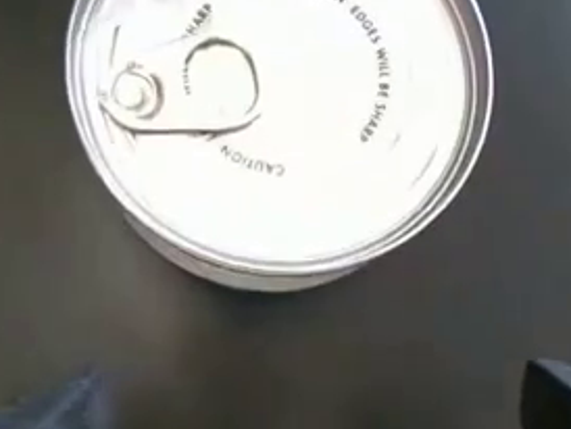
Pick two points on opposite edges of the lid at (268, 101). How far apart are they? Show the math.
True span ≈ 7.7 cm
Edge pixels: (69, 101), (490, 101)
Span in pixels = 490 − 69 = 421 px
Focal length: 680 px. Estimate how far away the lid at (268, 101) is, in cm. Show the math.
Depth = focal length × true span ÷ span in pixels = 680 × 7.7 ÷ 421 = 12.4 cm
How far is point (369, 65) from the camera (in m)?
0.12
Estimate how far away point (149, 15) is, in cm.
12.3
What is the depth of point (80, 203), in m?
0.16
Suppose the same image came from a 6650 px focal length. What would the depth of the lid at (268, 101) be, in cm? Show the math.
Depth = focal length × true span ÷ span in pixels = 6650 × 7.7 ÷ 421 = 121.6 cm
